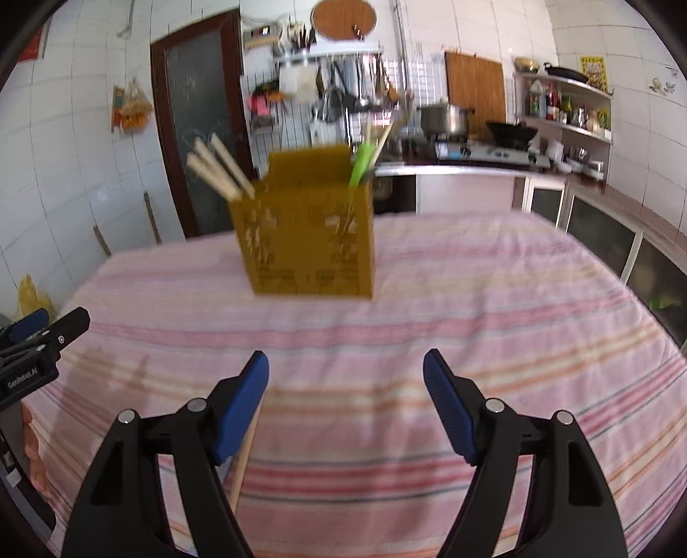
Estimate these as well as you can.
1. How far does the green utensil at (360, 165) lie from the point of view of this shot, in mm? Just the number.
274
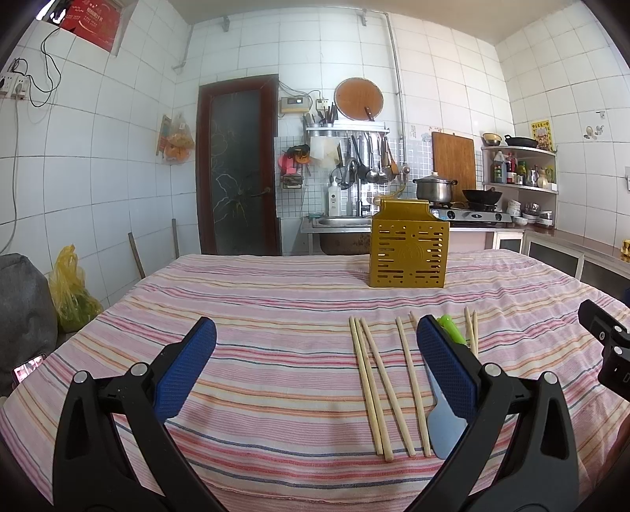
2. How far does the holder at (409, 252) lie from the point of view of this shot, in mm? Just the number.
428
